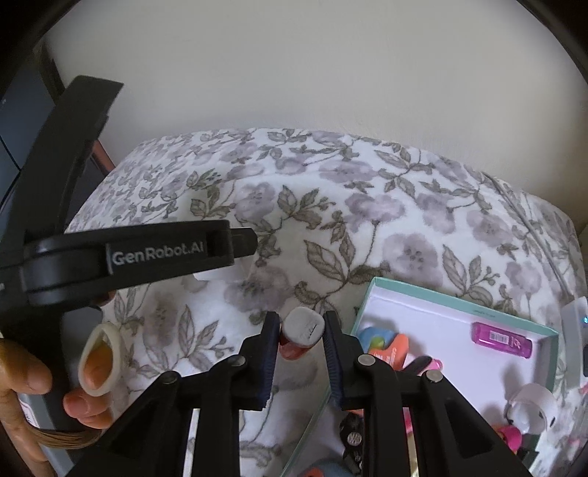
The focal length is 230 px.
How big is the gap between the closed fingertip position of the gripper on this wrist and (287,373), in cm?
8.0

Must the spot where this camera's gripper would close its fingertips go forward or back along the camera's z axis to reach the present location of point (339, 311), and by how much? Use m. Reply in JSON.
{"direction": "forward", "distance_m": 0.069}

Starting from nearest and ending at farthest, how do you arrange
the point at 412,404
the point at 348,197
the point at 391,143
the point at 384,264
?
the point at 412,404 < the point at 384,264 < the point at 348,197 < the point at 391,143

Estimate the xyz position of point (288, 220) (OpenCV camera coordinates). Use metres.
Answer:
(-0.011, -0.045, 0.265)

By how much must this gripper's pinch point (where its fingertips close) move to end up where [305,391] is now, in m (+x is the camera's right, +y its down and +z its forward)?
(0.006, 0.075, 0.037)

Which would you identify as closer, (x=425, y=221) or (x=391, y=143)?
(x=425, y=221)

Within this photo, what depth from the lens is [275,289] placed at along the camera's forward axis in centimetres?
22.2

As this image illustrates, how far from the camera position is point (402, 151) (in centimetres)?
30.0

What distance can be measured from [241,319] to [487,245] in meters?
0.287

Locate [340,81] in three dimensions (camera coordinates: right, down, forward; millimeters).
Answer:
(69, -289, 282)

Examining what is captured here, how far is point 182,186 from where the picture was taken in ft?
1.184

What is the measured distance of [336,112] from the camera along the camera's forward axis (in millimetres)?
331

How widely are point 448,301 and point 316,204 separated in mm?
184

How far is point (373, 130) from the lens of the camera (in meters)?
0.324

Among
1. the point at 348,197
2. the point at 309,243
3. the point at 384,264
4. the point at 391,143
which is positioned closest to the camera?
the point at 384,264

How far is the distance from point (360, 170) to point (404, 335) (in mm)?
226

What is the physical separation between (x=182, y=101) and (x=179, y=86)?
4.9cm

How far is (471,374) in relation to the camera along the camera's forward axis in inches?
5.40

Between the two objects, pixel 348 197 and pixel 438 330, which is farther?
pixel 348 197

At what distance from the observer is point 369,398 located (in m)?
0.061

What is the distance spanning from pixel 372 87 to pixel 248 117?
274mm

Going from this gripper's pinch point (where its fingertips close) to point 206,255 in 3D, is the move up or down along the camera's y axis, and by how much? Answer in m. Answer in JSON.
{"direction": "up", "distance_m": 0.038}

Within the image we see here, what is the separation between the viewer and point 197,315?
0.222 m

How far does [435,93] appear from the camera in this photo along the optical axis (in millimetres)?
223

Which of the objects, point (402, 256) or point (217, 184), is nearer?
point (402, 256)

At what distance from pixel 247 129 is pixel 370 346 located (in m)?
0.469

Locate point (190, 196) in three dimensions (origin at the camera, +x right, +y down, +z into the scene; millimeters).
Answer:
(-179, -103, 336)
